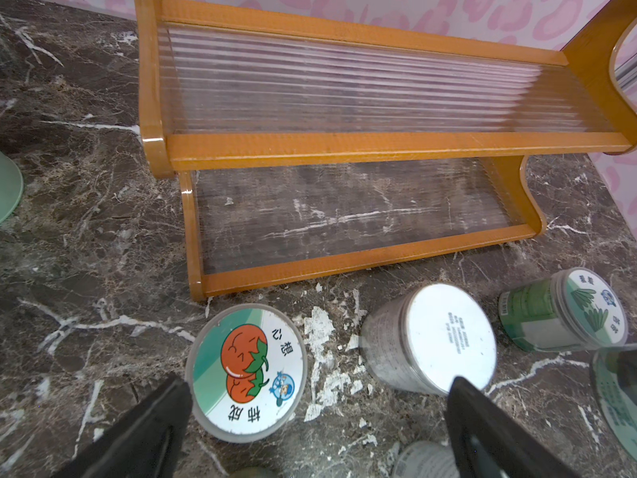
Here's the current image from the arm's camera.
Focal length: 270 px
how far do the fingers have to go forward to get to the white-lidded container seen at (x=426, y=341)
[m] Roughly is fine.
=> Roughly 0.09m
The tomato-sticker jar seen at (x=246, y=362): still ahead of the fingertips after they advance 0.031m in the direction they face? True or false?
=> True
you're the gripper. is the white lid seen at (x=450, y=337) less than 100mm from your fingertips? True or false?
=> False
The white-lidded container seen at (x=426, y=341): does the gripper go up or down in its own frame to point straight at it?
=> Down
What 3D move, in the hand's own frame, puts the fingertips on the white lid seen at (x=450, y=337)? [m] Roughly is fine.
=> Right by 0.11m, then down by 0.08m, then forward by 0.10m
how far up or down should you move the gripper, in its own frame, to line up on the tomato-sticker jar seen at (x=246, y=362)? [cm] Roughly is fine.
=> Down by 7cm
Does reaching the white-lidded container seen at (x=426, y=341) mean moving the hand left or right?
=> Right
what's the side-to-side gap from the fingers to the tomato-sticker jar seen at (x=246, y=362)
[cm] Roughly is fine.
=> Left by 5cm
